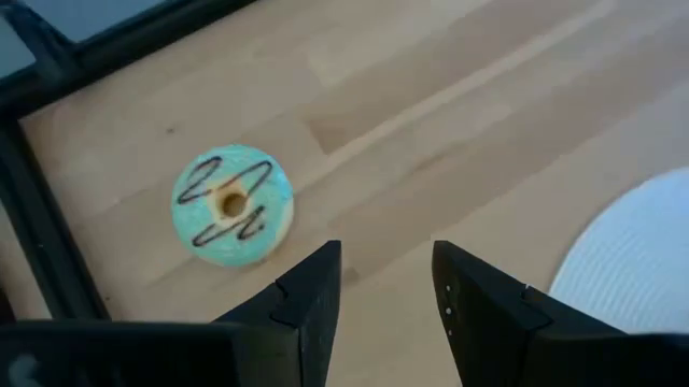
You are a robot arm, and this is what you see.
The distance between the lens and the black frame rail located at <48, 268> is 0.228 meters.
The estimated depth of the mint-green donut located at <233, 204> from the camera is 0.229 meters.
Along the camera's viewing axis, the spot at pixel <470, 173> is 0.271 meters out.
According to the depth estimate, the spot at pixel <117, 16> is 0.266 meters from the camera.
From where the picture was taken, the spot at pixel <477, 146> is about 0.275 meters away.
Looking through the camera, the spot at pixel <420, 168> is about 0.269 meters away.
